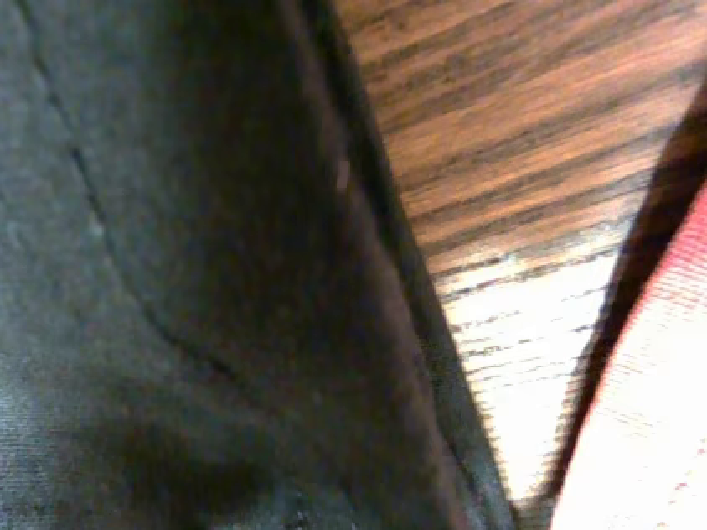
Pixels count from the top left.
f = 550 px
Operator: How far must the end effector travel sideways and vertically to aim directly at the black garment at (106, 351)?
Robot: left by 1.0 inches, then up by 1.3 inches
